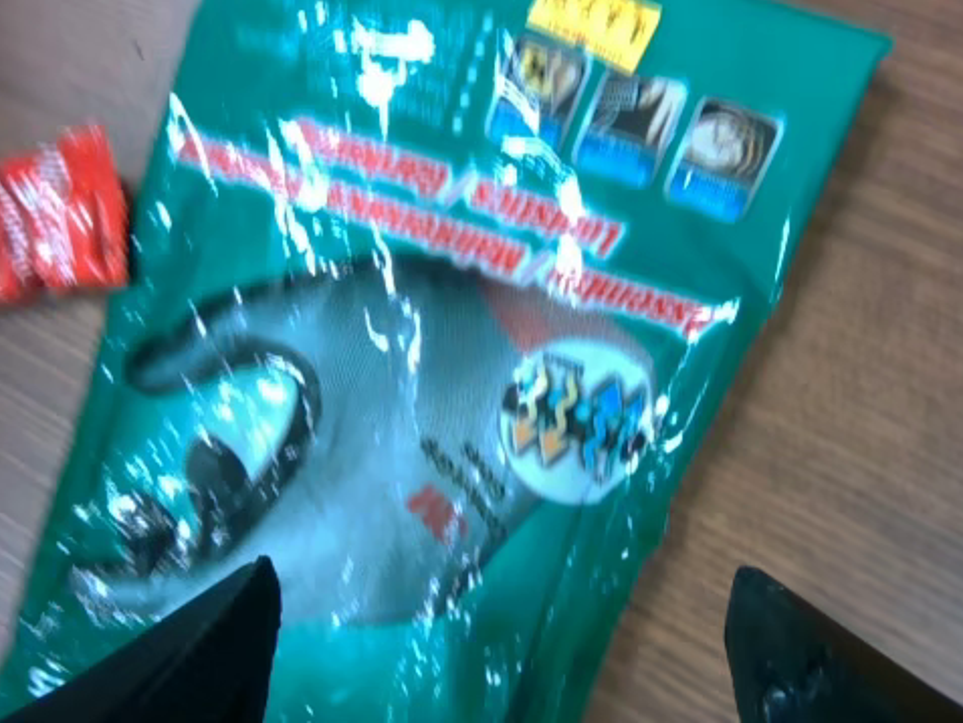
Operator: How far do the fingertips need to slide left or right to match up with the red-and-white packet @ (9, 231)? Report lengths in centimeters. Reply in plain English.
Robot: The lateral move that lines the hand up with the red-and-white packet @ (9, 231) is 11.3 centimeters left.
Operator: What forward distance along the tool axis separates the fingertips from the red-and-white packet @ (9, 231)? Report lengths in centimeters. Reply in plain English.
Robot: Depth-wise, along the approach, the red-and-white packet @ (9, 231) lies in front of the fingers by 7.4 centimeters.
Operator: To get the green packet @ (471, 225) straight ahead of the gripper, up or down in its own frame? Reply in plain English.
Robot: To aim directly at the green packet @ (471, 225), the end effector must shift, in its own frame, up.
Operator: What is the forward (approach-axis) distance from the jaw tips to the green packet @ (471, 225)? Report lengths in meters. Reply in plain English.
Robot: The along-axis distance from the fingertips to the green packet @ (471, 225) works out to 0.052 meters.
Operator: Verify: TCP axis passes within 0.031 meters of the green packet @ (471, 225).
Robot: No.
